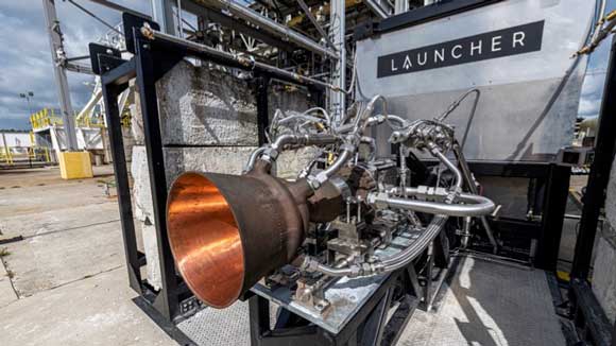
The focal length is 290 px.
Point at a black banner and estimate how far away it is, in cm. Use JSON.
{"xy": [464, 50], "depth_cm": 248.4}
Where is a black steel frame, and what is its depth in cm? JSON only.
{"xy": [154, 145], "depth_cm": 180.4}
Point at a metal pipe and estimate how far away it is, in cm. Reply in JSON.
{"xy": [235, 57], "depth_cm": 207.6}
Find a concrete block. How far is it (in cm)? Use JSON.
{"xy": [206, 107], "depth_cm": 213.0}
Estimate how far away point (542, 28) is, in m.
2.201
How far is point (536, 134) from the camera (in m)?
2.309
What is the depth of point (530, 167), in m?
2.343
